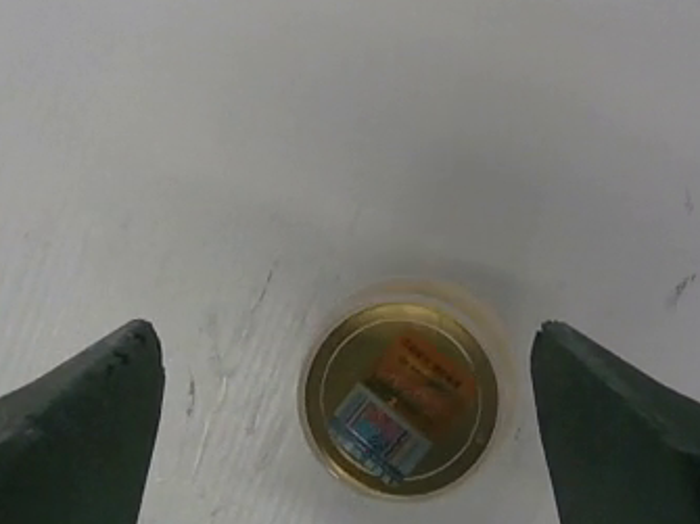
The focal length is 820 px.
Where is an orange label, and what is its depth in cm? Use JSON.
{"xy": [429, 391], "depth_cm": 15.2}
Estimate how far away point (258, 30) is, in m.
0.264
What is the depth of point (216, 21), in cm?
26.6
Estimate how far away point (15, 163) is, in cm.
26.8
